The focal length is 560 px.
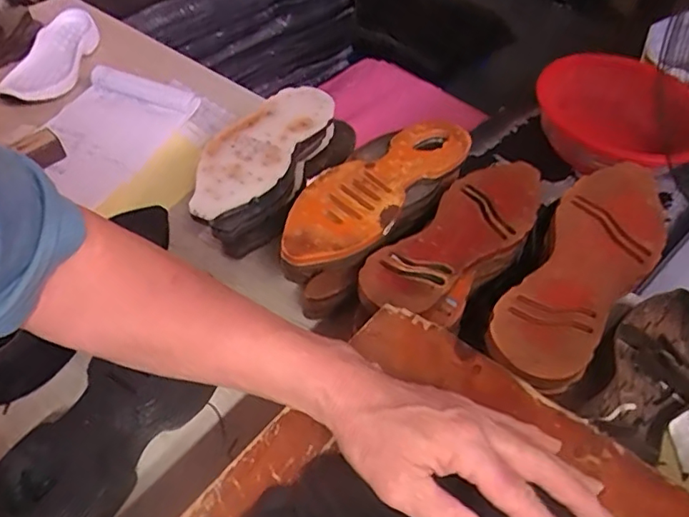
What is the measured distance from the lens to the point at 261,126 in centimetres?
73.4

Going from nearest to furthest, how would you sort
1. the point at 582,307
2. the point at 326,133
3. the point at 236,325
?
the point at 236,325
the point at 582,307
the point at 326,133

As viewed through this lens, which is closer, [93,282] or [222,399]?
[93,282]

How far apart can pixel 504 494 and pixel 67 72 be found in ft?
3.25

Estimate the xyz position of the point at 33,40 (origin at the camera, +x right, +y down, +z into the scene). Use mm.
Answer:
(-548, -385, 989)

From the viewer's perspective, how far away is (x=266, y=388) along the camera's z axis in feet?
1.16

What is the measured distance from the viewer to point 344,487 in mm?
342

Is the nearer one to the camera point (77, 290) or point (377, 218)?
point (77, 290)

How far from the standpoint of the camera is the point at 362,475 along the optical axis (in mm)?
320

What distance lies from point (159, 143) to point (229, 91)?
20.1 centimetres

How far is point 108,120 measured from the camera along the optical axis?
891mm

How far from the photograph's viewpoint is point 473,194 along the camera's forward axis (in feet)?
2.10

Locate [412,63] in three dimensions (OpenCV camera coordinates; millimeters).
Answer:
(279, -796, 2291)

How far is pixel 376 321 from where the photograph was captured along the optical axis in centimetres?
43.9

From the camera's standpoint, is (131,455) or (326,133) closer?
(131,455)

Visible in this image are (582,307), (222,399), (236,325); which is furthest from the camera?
(222,399)

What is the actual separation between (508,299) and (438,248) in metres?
0.10

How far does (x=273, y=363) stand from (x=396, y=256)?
0.814 ft

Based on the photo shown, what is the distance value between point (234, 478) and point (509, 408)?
0.19 metres

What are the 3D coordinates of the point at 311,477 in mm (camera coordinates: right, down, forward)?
(-21, 139, 356)

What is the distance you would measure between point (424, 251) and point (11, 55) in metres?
0.85

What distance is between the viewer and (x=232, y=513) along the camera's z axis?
0.35 metres

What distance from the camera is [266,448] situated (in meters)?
0.38
